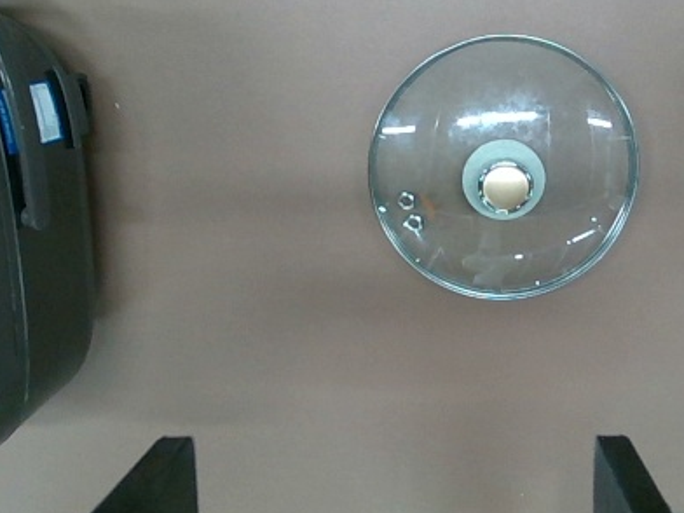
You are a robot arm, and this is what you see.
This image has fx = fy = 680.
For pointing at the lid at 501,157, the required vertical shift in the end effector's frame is up.
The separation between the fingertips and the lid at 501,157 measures 0.406 m.
